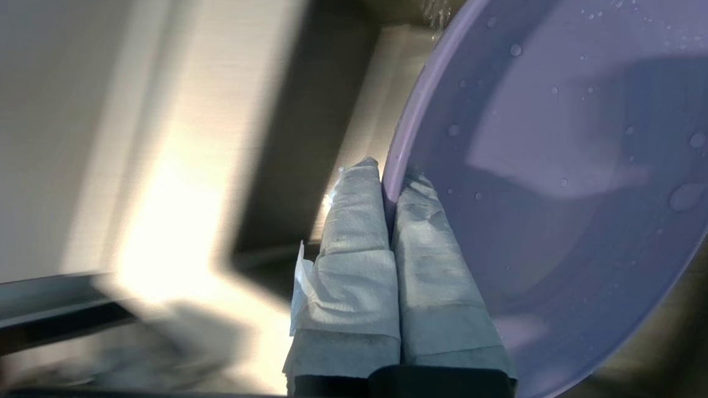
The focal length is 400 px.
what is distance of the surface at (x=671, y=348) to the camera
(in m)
About 0.461 meters.

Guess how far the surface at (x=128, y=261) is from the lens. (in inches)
About 21.1 inches.

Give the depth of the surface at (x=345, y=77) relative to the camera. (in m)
About 0.550 meters.

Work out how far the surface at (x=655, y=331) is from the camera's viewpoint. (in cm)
About 47.2 centimeters.

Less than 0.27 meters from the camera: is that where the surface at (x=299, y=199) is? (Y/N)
N.

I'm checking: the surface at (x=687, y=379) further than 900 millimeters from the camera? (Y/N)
N.

